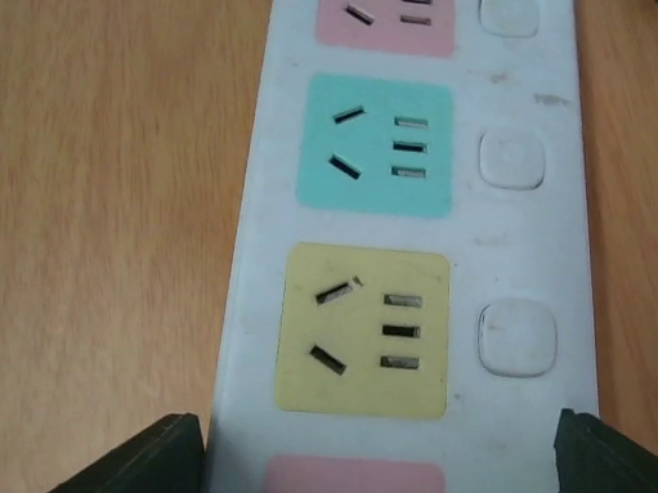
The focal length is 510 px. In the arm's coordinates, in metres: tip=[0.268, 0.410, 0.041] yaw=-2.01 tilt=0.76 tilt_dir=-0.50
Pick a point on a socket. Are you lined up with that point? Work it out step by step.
Socket: pixel (362, 343)
Going straight down, the gripper lands at: (378, 440)
Offset right in the picture ≈ -0.004 m
Offset up in the picture ≈ 0.018 m
Picture right, in the arm's axes = (cos(yaw), sin(yaw)) = (cos(-2.01), sin(-2.01)) = (-0.425, -0.905)
Picture up, in the arm's axes = (-sin(yaw), cos(yaw)) = (0.905, -0.425)
Move = offset right × picture right + offset up × picture up = -0.004 × (-0.425, -0.905) + 0.018 × (0.905, -0.425) = (0.018, -0.004) m
Target = tip + move = (0.268, 0.410) + (0.018, -0.004) = (0.286, 0.406) m
Distance to move = √(0.018² + (-0.004)²) = 0.018 m
Lined up (within 0.02 m)? 0.018 < 0.02, so yes
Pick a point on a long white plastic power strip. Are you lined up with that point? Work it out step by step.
Long white plastic power strip: pixel (408, 339)
Going straight down, the gripper lands at: (378, 440)
Offset right in the picture ≈ 0.005 m
Offset up in the picture ≈ 0.019 m
Picture right, in the arm's axes = (cos(yaw), sin(yaw)) = (cos(-2.01), sin(-2.01)) = (-0.425, -0.905)
Picture up, in the arm's axes = (-sin(yaw), cos(yaw)) = (0.905, -0.425)
Move = offset right × picture right + offset up × picture up = 0.005 × (-0.425, -0.905) + 0.019 × (0.905, -0.425) = (0.015, -0.013) m
Target = tip + move = (0.268, 0.410) + (0.015, -0.013) = (0.283, 0.397) m
Distance to move = √(0.015² + (-0.013)²) = 0.01985 m
Lined up (within 0.02 m)? 0.01985 < 0.02, so yes
